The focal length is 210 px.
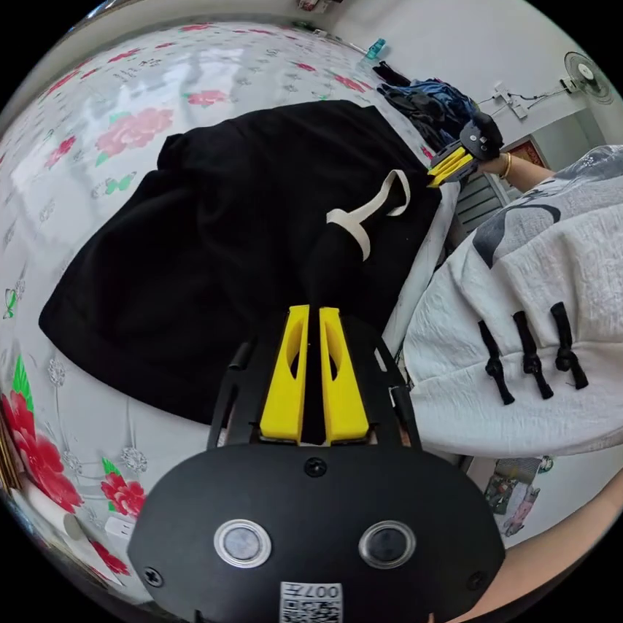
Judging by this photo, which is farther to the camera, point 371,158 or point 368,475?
point 371,158

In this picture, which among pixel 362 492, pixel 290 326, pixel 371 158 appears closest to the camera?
pixel 362 492

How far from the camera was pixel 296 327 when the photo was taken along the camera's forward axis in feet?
0.353

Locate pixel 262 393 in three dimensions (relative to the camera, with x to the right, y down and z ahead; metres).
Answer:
(-0.018, 0.031, 0.073)

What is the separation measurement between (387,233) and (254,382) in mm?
235

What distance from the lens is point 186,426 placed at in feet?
0.462

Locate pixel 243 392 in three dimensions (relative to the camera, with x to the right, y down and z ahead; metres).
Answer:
(-0.026, 0.030, 0.073)

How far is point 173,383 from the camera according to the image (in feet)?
0.456

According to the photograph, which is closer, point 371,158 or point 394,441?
point 394,441

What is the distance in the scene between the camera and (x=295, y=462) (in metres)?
0.047

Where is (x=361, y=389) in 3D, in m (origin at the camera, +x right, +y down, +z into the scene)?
(0.019, 0.030, 0.075)

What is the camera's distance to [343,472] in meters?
0.044

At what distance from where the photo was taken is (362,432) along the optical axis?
61mm

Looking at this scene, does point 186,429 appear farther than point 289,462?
Yes

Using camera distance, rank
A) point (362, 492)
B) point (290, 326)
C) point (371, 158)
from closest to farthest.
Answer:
point (362, 492), point (290, 326), point (371, 158)

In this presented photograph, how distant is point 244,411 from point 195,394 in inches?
4.32

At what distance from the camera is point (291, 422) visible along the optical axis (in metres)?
0.064

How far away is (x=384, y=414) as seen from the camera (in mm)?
65

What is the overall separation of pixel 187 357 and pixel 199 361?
0.011m

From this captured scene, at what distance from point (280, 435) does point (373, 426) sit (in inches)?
1.25

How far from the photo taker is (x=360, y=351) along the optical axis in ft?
0.301

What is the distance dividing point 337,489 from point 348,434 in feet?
0.071

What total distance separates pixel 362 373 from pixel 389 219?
22.9cm
